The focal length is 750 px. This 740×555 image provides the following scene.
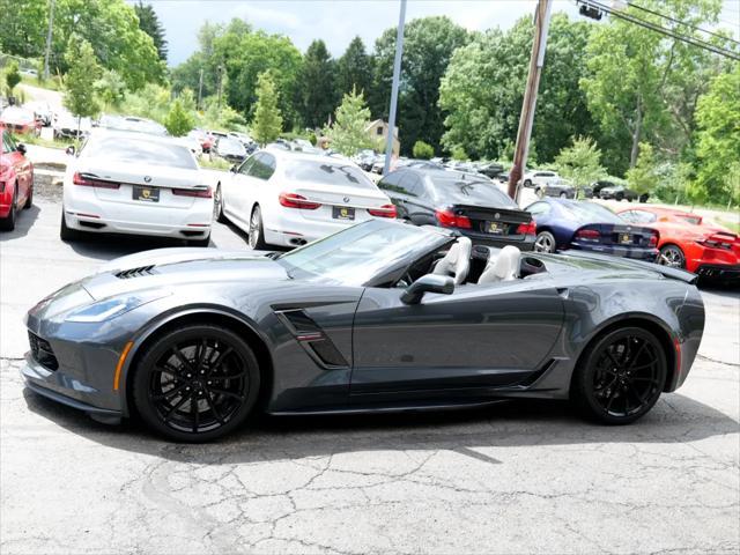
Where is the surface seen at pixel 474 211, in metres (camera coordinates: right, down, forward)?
(1.56, -0.99, 11.20)

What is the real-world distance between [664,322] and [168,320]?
3257mm

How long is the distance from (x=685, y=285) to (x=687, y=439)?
1.11 metres

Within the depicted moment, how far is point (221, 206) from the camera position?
13.2m

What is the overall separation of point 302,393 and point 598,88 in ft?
232

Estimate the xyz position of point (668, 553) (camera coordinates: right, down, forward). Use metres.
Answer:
(1.38, 1.27, 3.47)

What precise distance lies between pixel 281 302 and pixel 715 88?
6532cm

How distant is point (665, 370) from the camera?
17.0 feet

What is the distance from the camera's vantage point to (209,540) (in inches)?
123

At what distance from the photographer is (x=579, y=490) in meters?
4.06

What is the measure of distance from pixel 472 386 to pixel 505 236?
6.96 metres

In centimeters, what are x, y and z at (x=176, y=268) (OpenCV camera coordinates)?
(-116, -5, 452)

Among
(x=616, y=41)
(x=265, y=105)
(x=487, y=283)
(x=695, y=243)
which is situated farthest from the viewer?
(x=616, y=41)

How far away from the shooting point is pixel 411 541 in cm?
330

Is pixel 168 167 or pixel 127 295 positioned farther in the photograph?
pixel 168 167

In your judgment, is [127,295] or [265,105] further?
[265,105]

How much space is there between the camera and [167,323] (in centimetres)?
390

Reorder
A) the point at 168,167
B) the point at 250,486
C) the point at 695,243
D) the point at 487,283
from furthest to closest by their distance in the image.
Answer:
the point at 695,243, the point at 168,167, the point at 487,283, the point at 250,486

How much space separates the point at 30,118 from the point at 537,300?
3031cm

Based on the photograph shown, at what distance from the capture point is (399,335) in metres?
4.36

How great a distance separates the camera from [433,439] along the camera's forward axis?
4543 mm

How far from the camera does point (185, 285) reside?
412 centimetres

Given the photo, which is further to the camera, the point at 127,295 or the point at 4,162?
the point at 4,162
